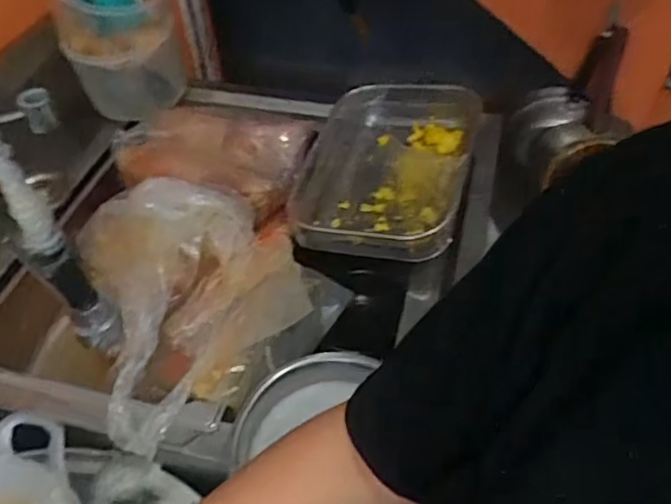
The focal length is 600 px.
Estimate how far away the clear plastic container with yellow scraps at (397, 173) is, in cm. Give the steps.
Opposite edges: (298, 173), (467, 173)
True span ≈ 22.8 cm
Span in the image = 467 − 298 = 169 px
Distance from the camera = focal length × true span ÷ span in the image = 600 × 22.8 ÷ 169 = 80.9 cm
